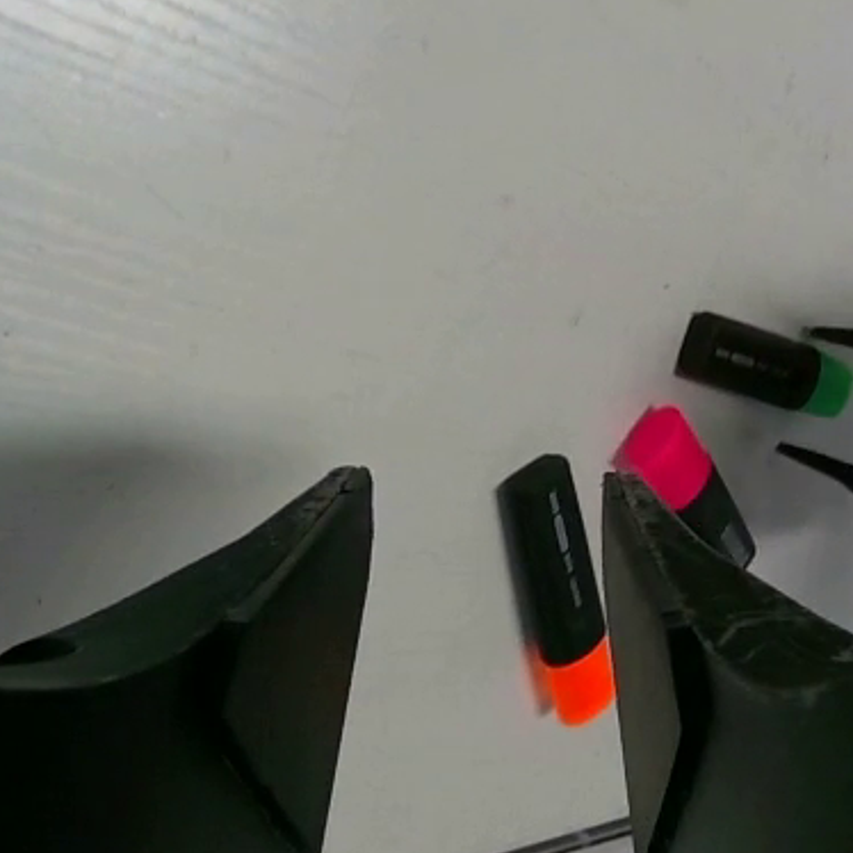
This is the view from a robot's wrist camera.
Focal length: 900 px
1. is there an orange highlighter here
Yes
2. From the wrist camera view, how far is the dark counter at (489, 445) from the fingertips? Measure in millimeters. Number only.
Can't see any dark counter
